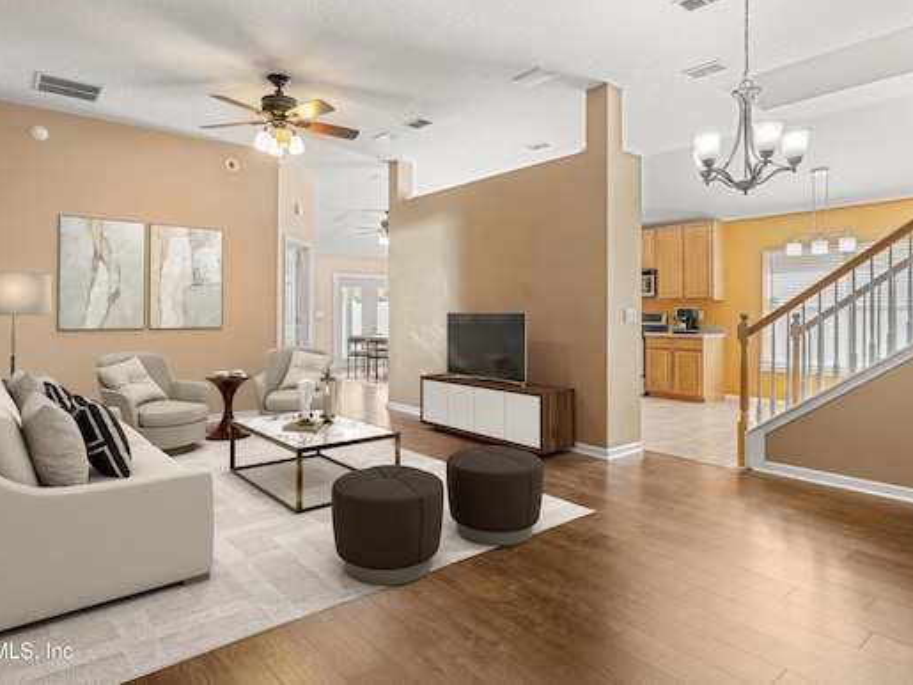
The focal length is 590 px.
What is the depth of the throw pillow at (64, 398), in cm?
319.1
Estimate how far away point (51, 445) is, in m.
2.44
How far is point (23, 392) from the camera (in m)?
3.28
